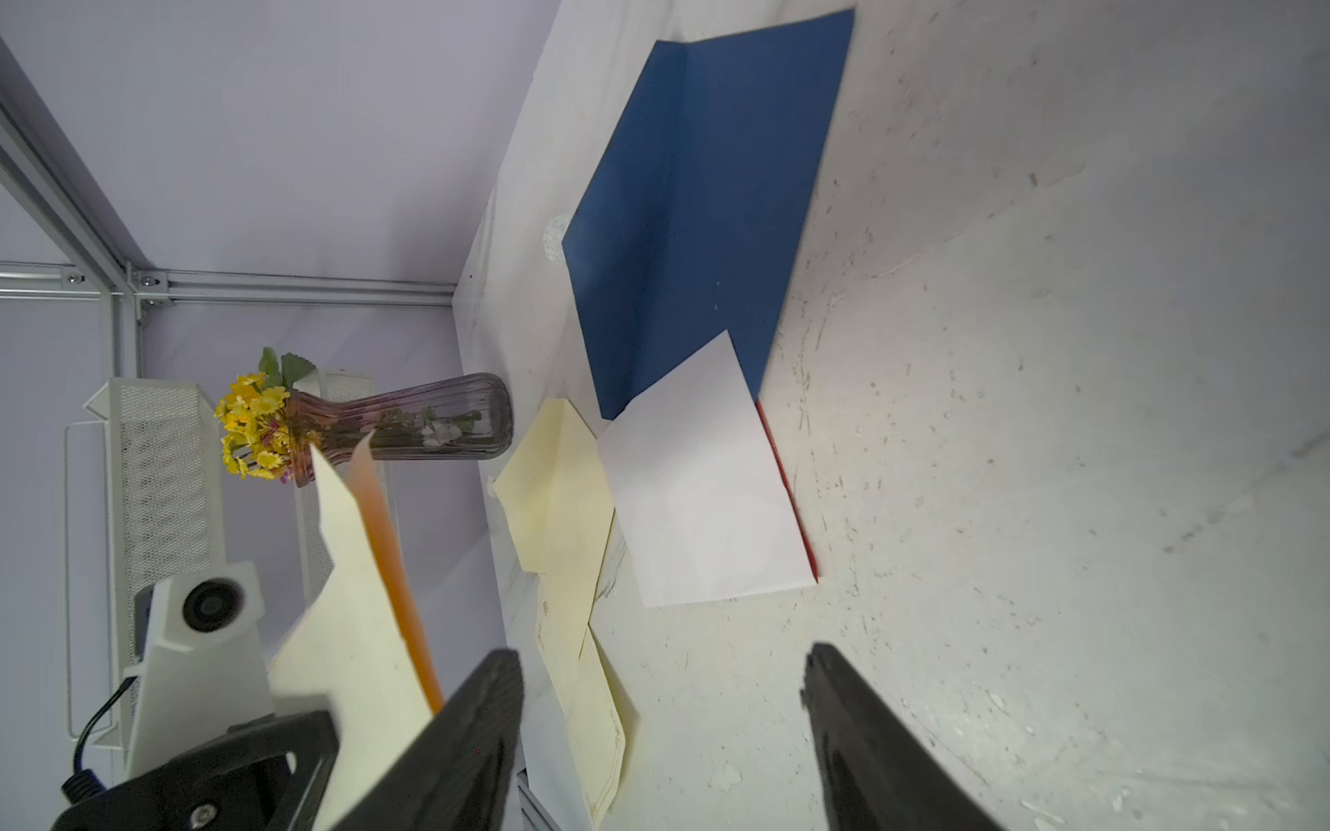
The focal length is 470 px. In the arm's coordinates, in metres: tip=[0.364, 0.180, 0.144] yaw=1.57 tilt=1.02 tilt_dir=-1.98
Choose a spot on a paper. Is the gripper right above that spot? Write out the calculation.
Paper: at (704, 506)
Spot straight below the gripper: (962, 534)
Error right in the picture ~ -0.137 m
Error up in the picture ~ -0.027 m, ignoring height (the point only appears above the landing spot because of the viewpoint)
Picture right, in the arm's axes = (cos(yaw), sin(yaw)) = (cos(1.57), sin(1.57)) = (0.001, 1.000)
Picture up, in the arm's axes = (-sin(yaw), cos(yaw)) = (-1.000, 0.001)
Move = error right * picture right + error up * picture up = -0.137 * (0.001, 1.000) + (-0.027) * (-1.000, 0.001) = (0.027, -0.137) m
New position = tip + move = (0.364, 0.180) + (0.027, -0.137) = (0.391, 0.043) m
Distance to move = sqrt(0.027**2 + (-0.137)**2) = 0.140 m
Lined up (within 0.02 m)? 0.140 >= 0.02, so no
